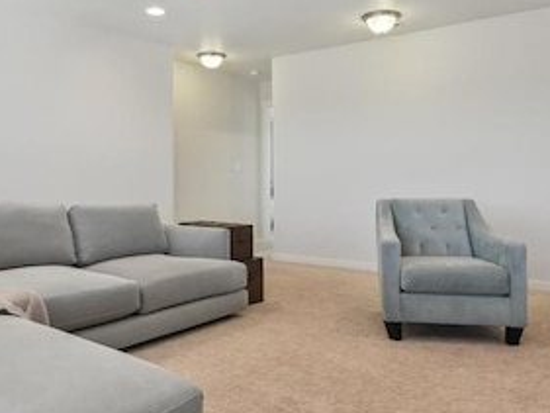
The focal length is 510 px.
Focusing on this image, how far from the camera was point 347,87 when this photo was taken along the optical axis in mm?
5540

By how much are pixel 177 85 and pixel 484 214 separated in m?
3.71

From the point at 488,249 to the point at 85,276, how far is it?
8.35 ft

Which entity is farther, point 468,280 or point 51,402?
point 468,280

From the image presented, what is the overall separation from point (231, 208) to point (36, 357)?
549cm

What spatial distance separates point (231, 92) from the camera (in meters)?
6.97

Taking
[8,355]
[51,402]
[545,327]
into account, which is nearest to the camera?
[51,402]

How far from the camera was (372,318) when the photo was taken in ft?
12.1

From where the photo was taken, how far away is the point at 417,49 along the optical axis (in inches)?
201

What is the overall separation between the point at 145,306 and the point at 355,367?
1.22m

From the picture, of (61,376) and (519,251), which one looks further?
(519,251)

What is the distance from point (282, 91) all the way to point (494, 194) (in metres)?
2.59

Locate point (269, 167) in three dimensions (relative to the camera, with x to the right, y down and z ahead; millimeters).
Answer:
(-122, -607, 7561)

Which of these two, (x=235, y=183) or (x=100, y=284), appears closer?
(x=100, y=284)

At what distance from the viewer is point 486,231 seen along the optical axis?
3547mm

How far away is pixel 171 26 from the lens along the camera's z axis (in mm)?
4632

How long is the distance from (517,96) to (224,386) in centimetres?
369

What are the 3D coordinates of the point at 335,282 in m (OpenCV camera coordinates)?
(0.54, 0.70, 4.86)

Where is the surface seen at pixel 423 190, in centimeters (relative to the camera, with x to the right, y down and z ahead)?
(145, -17, 515)

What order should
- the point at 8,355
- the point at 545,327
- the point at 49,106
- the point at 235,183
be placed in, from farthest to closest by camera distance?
the point at 235,183 → the point at 49,106 → the point at 545,327 → the point at 8,355

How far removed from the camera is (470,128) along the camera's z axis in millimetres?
4852

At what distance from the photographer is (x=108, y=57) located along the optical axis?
15.4ft

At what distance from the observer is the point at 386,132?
5.33 m
